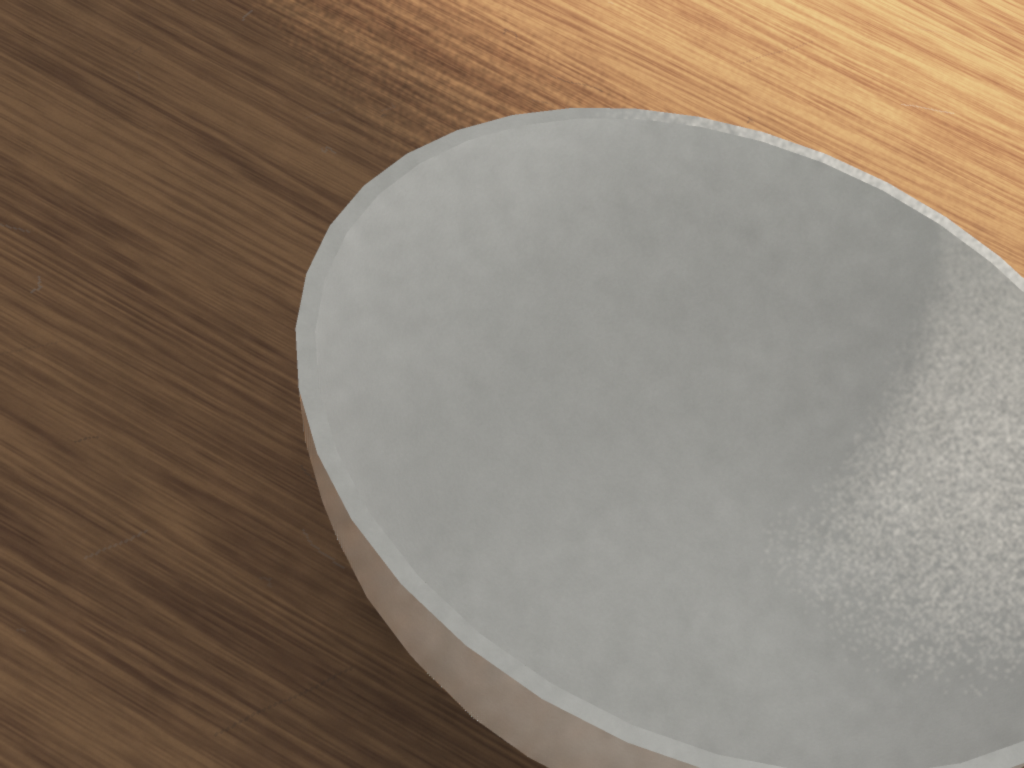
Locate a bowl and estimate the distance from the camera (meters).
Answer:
[677, 446], 0.358 meters

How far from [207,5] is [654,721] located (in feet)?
0.668

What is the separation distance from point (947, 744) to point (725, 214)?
110 millimetres

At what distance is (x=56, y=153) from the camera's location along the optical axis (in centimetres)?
37.9

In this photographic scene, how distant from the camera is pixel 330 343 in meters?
0.302

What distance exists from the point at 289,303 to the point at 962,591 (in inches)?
5.43

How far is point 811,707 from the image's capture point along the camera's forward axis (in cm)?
32.2

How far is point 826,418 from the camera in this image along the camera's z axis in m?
0.357

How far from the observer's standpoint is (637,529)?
34.2 cm

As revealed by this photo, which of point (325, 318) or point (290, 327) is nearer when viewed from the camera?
point (325, 318)

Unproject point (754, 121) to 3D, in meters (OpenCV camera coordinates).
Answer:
(0.058, -0.063, 0.447)

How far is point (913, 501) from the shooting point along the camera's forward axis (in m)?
0.346

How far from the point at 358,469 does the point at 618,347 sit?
7.1 centimetres

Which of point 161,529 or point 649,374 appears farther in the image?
point 649,374

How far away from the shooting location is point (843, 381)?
35.7 centimetres

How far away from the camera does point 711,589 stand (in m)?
0.336

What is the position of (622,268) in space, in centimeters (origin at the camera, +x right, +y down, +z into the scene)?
(2.1, -2.2, 35.7)

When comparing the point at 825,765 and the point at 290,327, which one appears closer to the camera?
the point at 825,765
